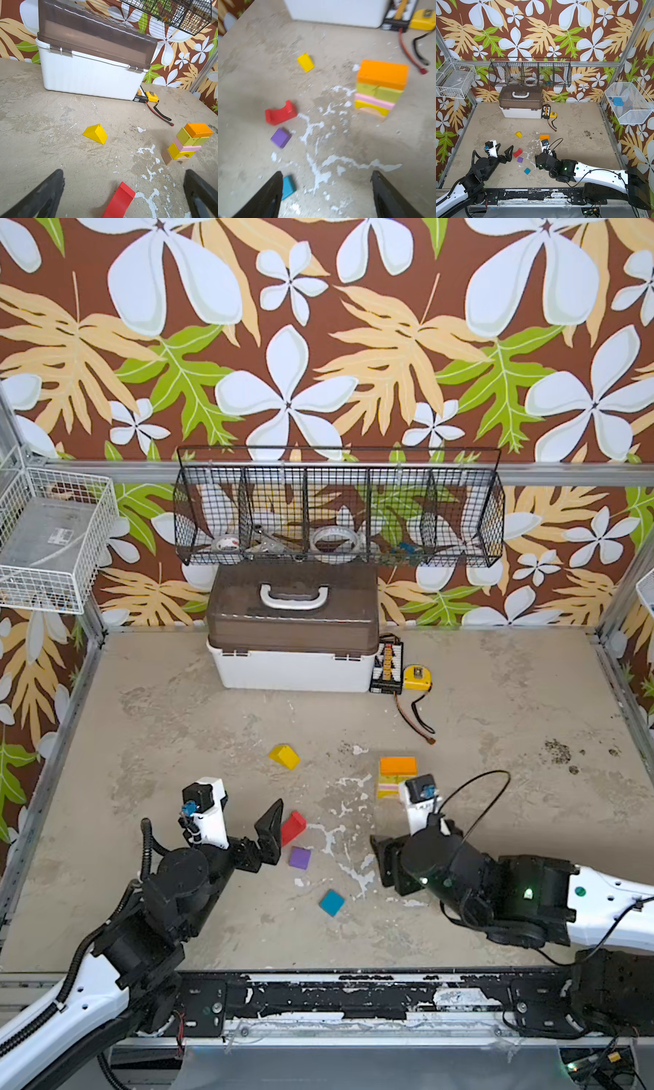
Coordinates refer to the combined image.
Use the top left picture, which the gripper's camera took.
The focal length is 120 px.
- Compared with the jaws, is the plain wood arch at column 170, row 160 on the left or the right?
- Looks like right.
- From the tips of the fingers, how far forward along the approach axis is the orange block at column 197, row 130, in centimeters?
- 14.8 cm ahead.
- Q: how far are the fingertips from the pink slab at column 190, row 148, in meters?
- Roughly 0.247 m.
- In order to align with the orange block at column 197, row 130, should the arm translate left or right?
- From what I can see, right.
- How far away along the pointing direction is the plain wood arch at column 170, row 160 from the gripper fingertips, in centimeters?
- About 15.4 cm along the axis.
